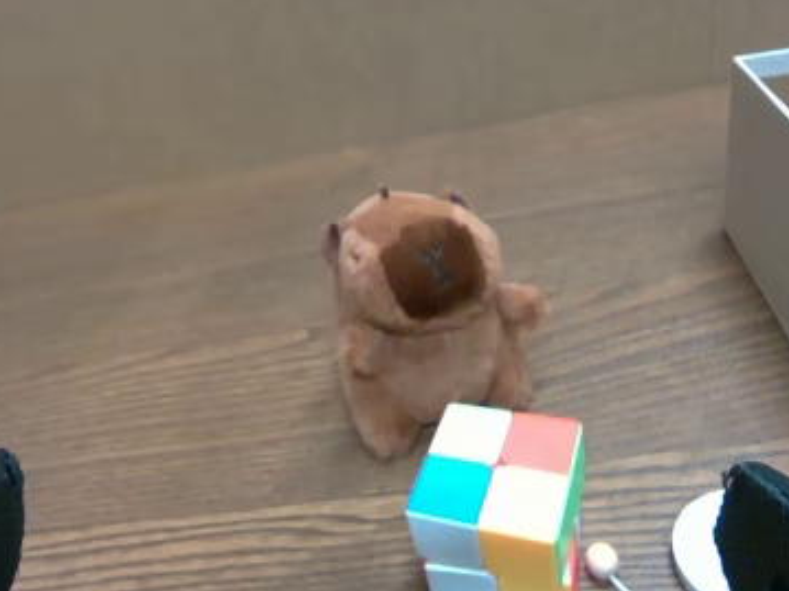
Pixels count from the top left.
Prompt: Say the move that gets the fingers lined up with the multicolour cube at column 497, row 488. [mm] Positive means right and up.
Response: (40, -103)

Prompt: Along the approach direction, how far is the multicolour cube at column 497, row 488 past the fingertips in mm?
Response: 100

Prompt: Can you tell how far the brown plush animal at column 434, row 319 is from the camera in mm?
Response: 278

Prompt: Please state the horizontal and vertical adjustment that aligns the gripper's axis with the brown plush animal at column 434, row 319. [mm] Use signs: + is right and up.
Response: (23, -79)

